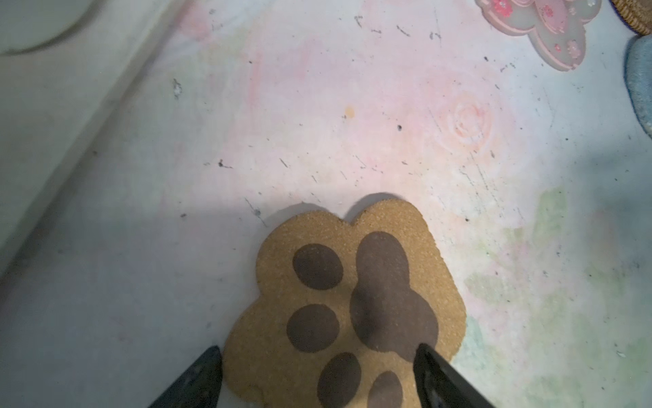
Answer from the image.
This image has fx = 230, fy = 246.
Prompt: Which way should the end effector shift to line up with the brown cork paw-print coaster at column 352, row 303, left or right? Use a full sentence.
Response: Measured against the claw, the brown cork paw-print coaster at column 352, row 303 lies right.

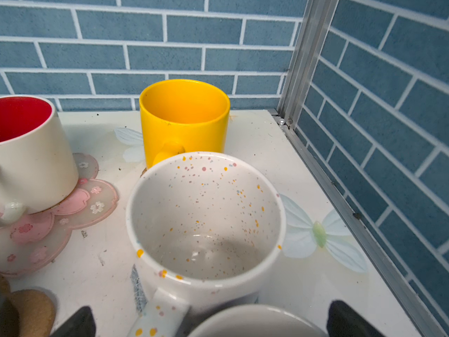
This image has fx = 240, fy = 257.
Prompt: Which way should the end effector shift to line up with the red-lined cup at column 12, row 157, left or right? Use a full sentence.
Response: Measured against the claw, the red-lined cup at column 12, row 157 lies left.

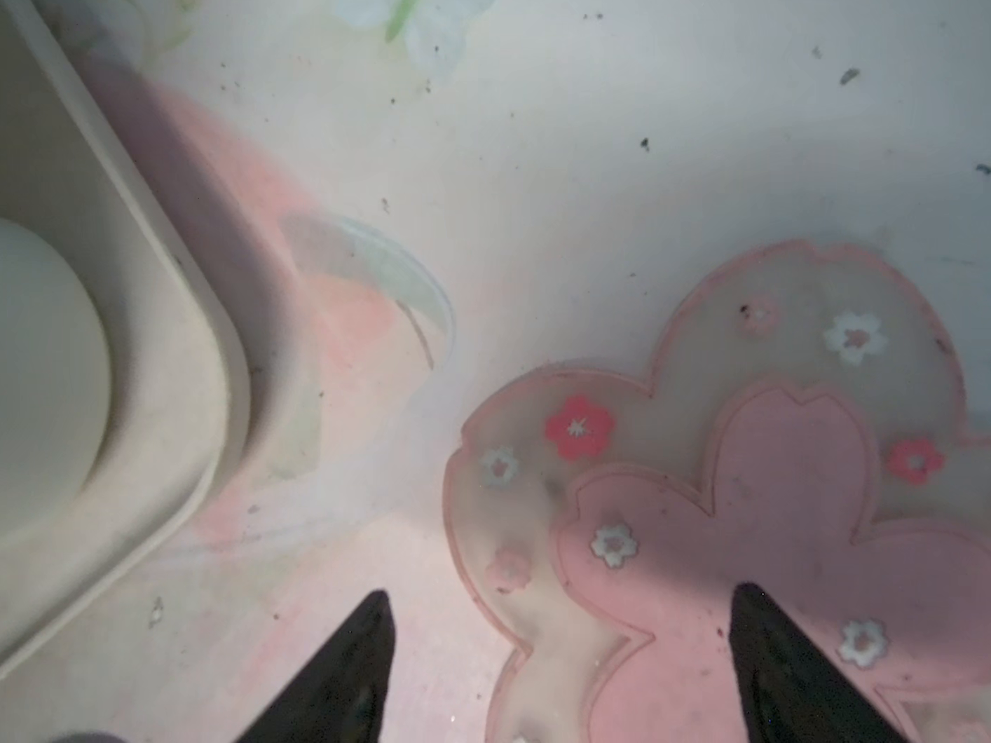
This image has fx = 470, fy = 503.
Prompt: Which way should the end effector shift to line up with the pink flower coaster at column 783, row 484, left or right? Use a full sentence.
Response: Measured against the claw, the pink flower coaster at column 783, row 484 lies right.

